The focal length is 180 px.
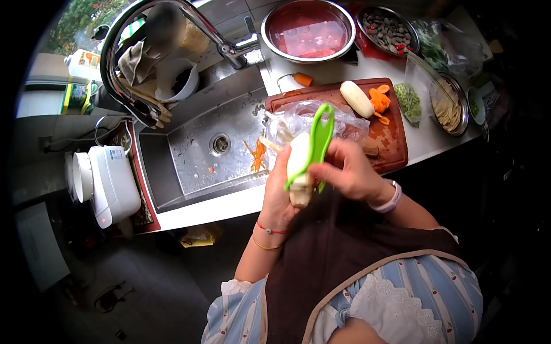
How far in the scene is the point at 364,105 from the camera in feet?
1.324

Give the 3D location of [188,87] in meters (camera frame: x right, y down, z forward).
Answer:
(-0.278, -0.248, 0.431)

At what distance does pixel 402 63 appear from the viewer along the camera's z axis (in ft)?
1.357

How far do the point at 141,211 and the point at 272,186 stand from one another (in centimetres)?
75.4

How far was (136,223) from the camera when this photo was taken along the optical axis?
2.099 ft

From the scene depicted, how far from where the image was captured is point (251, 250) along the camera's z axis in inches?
12.13

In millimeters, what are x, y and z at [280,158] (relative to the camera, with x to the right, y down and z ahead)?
(-2, -21, 291)

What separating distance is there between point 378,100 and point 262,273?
50.8 centimetres

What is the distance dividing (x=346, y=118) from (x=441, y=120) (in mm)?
391

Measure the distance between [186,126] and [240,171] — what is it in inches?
14.03

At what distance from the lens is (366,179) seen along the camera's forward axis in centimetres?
21.2

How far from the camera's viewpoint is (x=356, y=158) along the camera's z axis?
0.696 feet

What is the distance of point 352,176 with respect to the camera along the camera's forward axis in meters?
0.213

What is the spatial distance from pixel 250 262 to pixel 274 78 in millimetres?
496

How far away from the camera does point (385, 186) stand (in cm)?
22.3

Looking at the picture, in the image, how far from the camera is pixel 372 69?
0.439m

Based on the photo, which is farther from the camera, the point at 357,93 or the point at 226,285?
the point at 357,93

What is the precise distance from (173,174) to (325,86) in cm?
80.8

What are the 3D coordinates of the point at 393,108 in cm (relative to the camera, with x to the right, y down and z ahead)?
(33.4, -18.7, 42.8)
